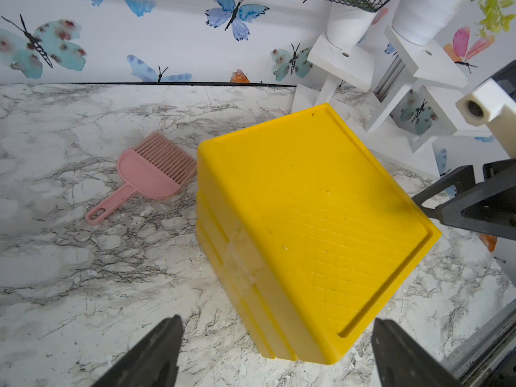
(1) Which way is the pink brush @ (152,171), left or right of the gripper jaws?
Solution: Left
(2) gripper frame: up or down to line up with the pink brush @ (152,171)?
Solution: Down
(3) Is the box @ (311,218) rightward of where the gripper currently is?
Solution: Yes
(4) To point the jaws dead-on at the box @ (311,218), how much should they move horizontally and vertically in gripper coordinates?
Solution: 3.2 centimeters to the right, 2.6 centimeters down
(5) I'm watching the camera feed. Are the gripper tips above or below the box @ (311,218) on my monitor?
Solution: Below
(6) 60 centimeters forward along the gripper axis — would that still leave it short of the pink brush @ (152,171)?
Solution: No
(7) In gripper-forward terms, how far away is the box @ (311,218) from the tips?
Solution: 12.0 centimeters
